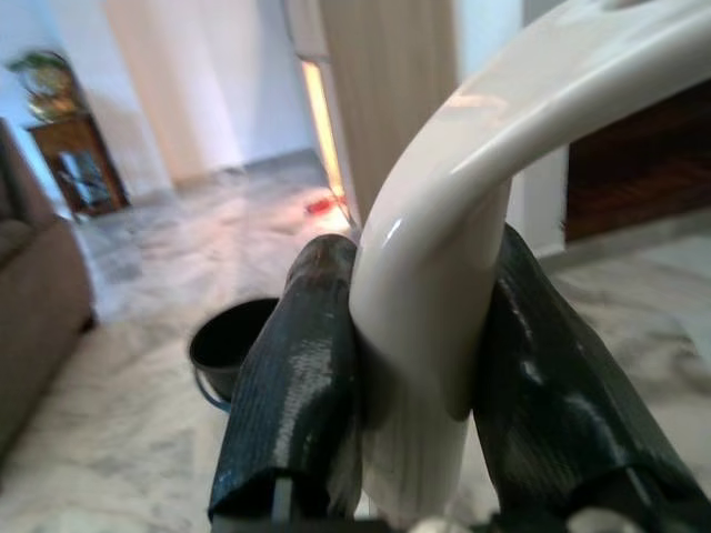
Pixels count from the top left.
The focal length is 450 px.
| viewer distance to pixel <373, 281> (mm) | 61 |
| pixel <373, 281> / pixel <630, 39> distance (mm) | 52 |
| pixel <470, 360> camera depth (mm) | 67 |
| pixel <607, 513> camera range (mm) | 75 |
| pixel <630, 39> camera range (mm) | 65 |
| depth reading for pixel <426, 449> (mm) | 78 |
| pixel <466, 333> depth estimate (mm) | 63 |
| Distance (pixel <426, 449>, pixel <466, 333>) (mm) | 28 |
